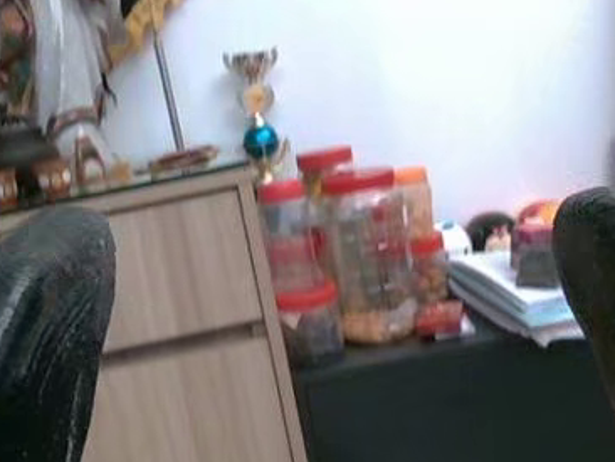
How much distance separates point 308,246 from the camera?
3.397ft

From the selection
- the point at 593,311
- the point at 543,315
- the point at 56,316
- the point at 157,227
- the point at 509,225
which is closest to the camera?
the point at 56,316

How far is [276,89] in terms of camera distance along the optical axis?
4.335 ft

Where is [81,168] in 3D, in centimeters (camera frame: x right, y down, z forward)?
(-32.7, -8.9, 97.3)

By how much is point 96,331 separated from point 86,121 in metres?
1.012

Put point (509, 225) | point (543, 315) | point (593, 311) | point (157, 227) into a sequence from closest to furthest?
point (593, 311) < point (157, 227) < point (543, 315) < point (509, 225)

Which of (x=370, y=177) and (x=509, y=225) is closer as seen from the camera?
(x=370, y=177)

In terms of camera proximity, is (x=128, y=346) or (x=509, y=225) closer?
(x=128, y=346)

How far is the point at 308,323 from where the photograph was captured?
3.274 feet

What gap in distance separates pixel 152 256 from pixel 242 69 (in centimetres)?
60.6

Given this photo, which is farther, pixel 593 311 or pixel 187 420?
pixel 187 420

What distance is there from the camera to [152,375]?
2.573 feet

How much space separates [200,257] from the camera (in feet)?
2.520

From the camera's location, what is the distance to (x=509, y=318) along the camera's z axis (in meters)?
1.013

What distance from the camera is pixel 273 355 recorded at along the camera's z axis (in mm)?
802

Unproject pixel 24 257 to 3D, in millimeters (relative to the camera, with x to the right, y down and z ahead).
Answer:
(-31, 3, 72)

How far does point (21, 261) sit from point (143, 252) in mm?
703

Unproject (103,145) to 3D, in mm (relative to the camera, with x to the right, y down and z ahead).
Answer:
(-309, -129, 1023)

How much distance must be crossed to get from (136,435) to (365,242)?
44.5cm

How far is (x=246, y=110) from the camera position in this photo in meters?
1.286

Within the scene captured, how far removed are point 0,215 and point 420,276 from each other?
0.685 m

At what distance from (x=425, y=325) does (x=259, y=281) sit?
37.0cm

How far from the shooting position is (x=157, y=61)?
1.214 meters
